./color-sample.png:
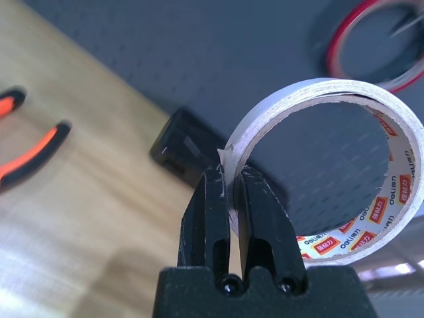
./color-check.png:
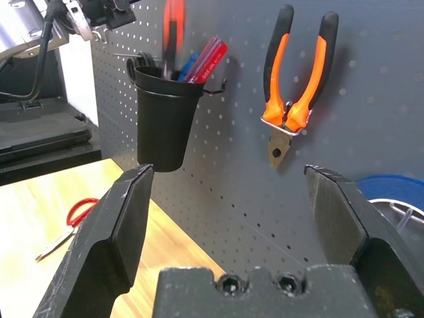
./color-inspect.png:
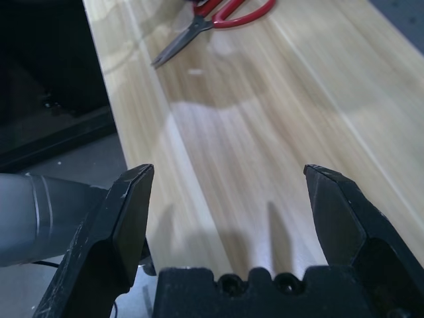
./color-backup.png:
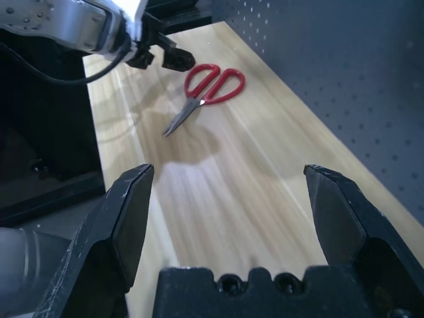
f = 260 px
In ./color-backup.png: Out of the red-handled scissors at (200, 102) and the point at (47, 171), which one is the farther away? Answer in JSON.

{"answer": "point at (47, 171)"}

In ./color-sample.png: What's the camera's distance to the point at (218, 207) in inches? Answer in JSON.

{"answer_in": 3.6}

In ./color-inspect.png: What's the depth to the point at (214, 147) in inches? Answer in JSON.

{"answer_in": 8.7}

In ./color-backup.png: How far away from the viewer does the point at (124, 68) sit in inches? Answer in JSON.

{"answer_in": 17.7}

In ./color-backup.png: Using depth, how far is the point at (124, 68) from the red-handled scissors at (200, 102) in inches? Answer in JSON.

{"answer_in": 6.5}

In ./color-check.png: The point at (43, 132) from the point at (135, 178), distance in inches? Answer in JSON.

{"answer_in": 39.0}

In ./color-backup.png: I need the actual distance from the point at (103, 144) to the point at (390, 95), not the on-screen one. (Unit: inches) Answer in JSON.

{"answer_in": 12.8}

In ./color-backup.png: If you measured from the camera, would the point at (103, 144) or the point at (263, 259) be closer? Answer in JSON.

{"answer": "point at (263, 259)"}

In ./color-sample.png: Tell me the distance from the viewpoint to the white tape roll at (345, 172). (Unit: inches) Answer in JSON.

{"answer_in": 13.6}

